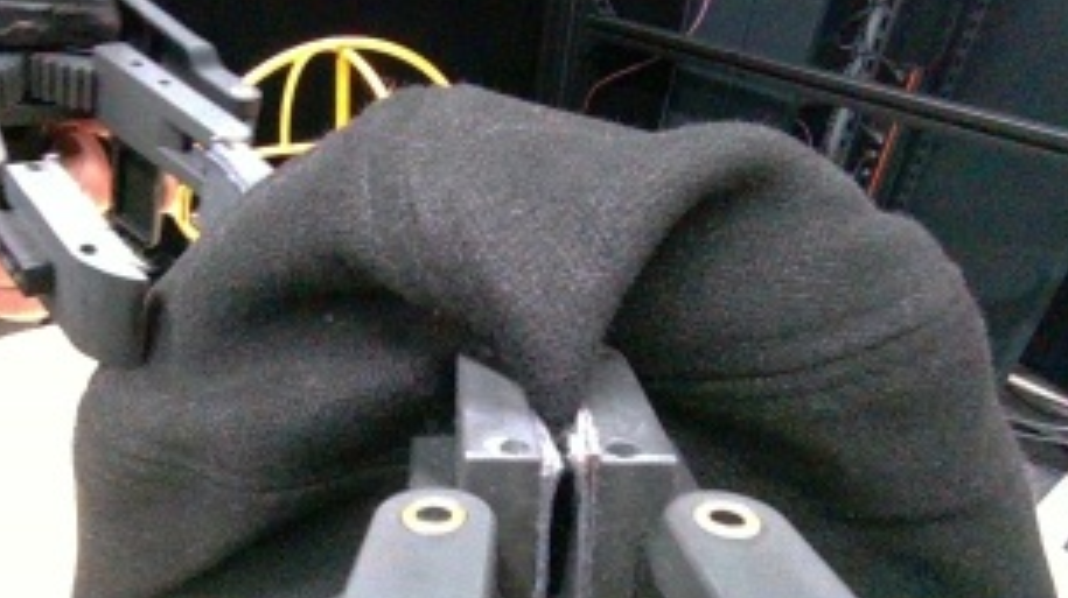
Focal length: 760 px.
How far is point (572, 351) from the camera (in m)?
0.084
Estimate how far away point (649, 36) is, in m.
1.387
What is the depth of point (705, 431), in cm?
10.2
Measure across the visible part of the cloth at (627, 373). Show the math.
True size ~ 12.8 cm
Edges: (84, 397), (990, 357)
Size in pixels = sqrt((990 - 84)**2 + (397 - 357)**2) = 907 px
